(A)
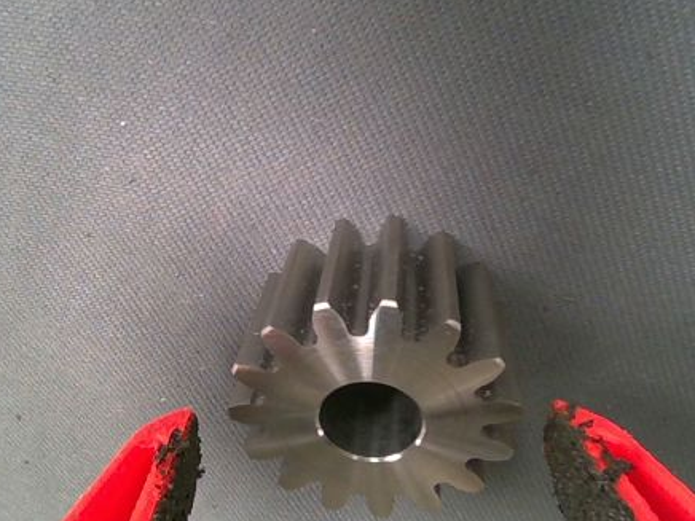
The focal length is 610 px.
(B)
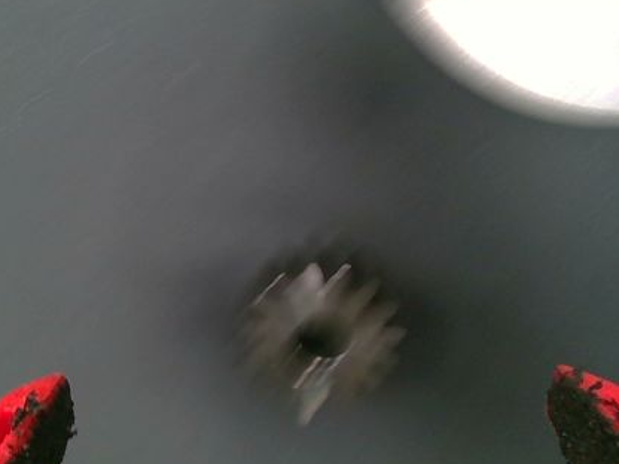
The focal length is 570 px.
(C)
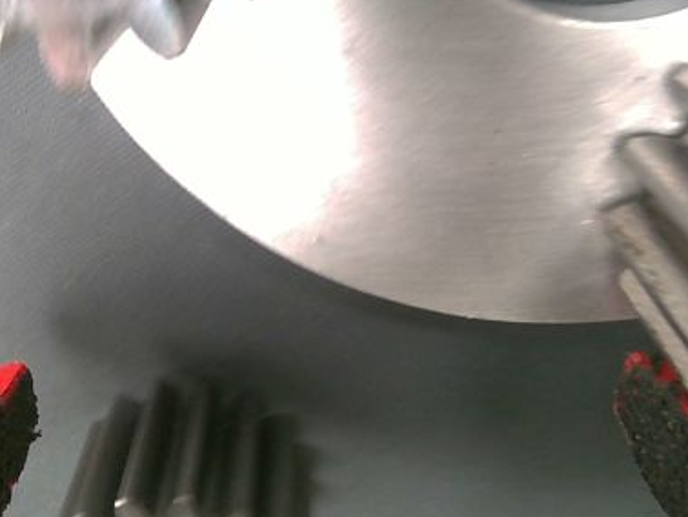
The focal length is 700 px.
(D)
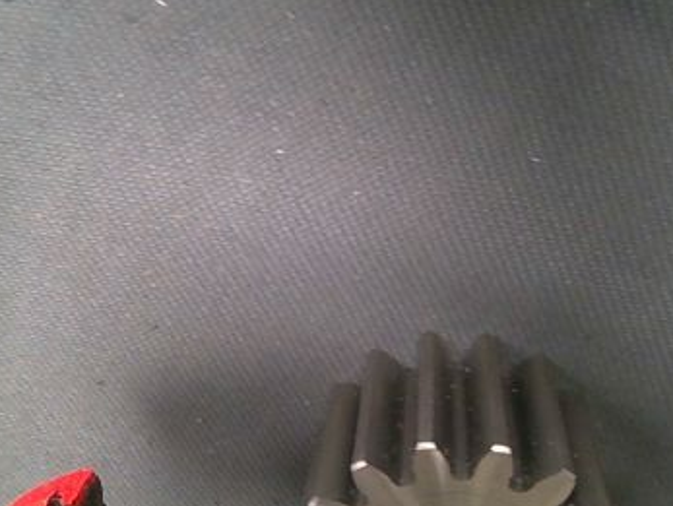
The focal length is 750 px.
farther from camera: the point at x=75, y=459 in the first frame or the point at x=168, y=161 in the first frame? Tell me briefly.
The point at x=75, y=459 in the first frame, it's more distant.
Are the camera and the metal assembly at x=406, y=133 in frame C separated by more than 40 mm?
yes
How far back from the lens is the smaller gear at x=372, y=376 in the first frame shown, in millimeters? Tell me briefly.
It's 81 mm away.
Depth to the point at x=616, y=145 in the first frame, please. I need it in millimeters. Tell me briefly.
That's 88 mm.
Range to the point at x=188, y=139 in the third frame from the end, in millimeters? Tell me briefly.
Close to 148 mm.
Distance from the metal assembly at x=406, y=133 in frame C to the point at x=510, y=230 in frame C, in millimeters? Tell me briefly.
About 21 mm apart.
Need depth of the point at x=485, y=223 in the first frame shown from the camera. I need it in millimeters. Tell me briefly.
Depth: 96 mm.
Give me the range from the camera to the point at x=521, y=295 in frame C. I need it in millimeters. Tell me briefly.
Its depth is about 106 mm.
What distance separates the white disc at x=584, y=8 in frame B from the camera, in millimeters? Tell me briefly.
The white disc at x=584, y=8 in frame B sits about 131 mm away.
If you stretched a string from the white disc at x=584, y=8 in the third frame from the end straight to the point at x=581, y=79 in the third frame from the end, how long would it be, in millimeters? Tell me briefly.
16 mm
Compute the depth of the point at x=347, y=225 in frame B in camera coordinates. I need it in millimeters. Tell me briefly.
The camera is 156 mm from the point at x=347, y=225 in frame B.
